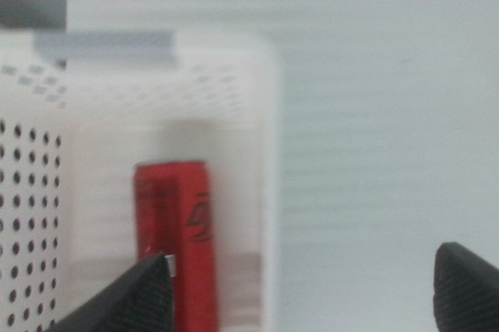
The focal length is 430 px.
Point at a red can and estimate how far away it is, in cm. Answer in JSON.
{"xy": [174, 242], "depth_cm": 28.2}
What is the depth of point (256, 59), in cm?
23.4
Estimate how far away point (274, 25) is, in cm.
38.1
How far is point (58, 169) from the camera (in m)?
0.321
